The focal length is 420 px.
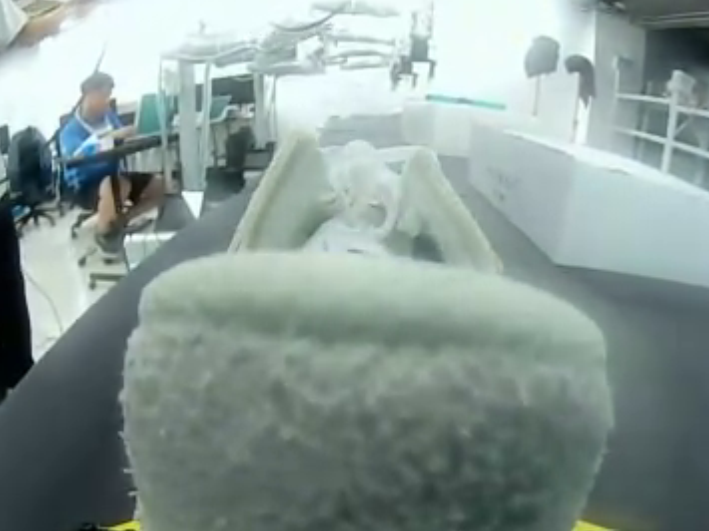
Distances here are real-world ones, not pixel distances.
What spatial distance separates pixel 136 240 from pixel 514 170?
73.05 inches

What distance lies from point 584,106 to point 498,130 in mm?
4405

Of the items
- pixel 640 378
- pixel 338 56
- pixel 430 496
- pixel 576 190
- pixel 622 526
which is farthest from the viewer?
pixel 338 56

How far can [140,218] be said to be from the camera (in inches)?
87.70

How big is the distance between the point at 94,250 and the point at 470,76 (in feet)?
12.27

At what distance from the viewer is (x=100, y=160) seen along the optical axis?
5.705 feet

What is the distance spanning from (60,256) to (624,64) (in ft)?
18.89

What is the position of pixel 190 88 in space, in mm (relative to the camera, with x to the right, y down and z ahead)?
(-844, -966, 1975)

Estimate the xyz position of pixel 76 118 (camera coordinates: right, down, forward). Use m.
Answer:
(-1.688, -1.006, 2.102)

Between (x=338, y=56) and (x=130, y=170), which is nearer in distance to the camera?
(x=130, y=170)

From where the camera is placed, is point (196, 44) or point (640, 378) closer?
point (640, 378)

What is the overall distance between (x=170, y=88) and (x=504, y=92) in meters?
3.33

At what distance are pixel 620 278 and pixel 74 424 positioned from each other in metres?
0.43

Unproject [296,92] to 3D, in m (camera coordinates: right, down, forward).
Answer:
(-0.559, -1.708, 3.864)

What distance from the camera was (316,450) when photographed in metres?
0.04

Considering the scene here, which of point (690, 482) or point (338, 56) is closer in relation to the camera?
point (690, 482)

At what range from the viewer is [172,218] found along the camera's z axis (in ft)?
6.33

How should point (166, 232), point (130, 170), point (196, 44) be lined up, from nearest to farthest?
point (196, 44) < point (166, 232) < point (130, 170)

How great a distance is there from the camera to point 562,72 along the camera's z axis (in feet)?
12.62

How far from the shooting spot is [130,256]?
1883mm

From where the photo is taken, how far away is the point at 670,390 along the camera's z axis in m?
0.19

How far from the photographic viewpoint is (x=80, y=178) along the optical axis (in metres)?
2.12

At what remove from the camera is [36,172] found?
3.51 m
